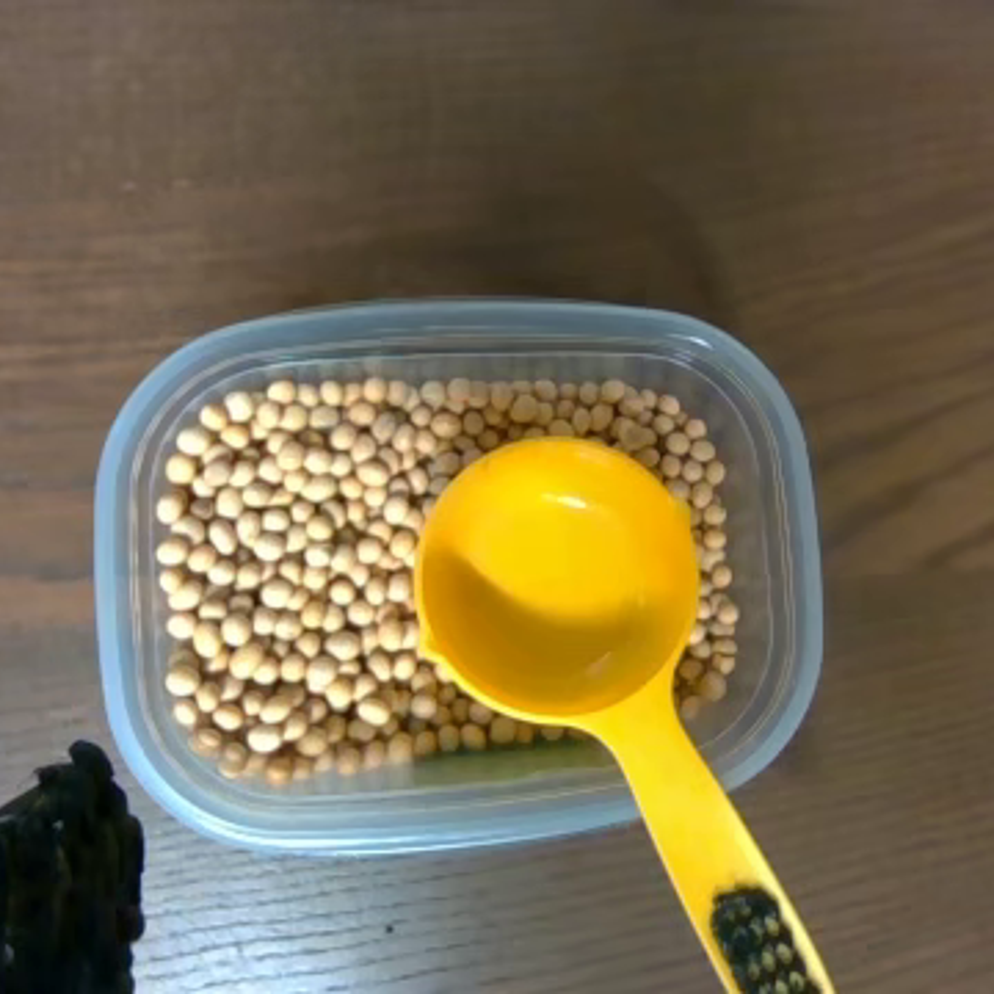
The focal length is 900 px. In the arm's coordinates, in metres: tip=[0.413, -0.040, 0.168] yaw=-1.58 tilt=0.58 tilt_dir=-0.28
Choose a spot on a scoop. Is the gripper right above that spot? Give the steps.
Scoop: pixel (559, 578)
Spot straight below the gripper: (460, 699)
Error right in the picture ≈ 0.022 m
Error up in the picture ≈ 0.029 m
Picture right, in the arm's axes = (cos(yaw), sin(yaw)) = (cos(-1.58), sin(-1.58)) = (-0.009, -1.000)
Picture up, in the arm's axes = (-sin(yaw), cos(yaw)) = (1.000, -0.009)
Move = error right · picture right + error up · picture up = 0.022 · (-0.009, -1.000) + 0.029 · (1.000, -0.009) = (0.029, -0.022) m
Goal = tip + move = (0.413, -0.040) + (0.029, -0.022) = (0.442, -0.062) m
Distance to move = √(0.029² + (-0.022)²) = 0.036 m
Lined up (within 0.02 m)? 0.036 ≥ 0.02, so no
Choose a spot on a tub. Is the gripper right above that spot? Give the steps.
Tub: pixel (128, 498)
Spot straight below the gripper: (460, 699)
Error right in the picture ≈ -0.073 m
Error up in the picture ≈ 0.044 m
Picture right, in the arm's axes = (cos(yaw), sin(yaw)) = (cos(-1.58), sin(-1.58)) = (-0.009, -1.000)
Picture up, in the arm's axes = (-sin(yaw), cos(yaw)) = (1.000, -0.009)
Move = error right · picture right + error up · picture up = -0.073 · (-0.009, -1.000) + 0.044 · (1.000, -0.009) = (0.045, 0.073) m
Goal = tip + move = (0.413, -0.040) + (0.045, 0.073) = (0.458, 0.033) m
Distance to move = √(0.045² + 0.073²) = 0.086 m
Lined up (within 0.02 m)? 0.086 ≥ 0.02, so no
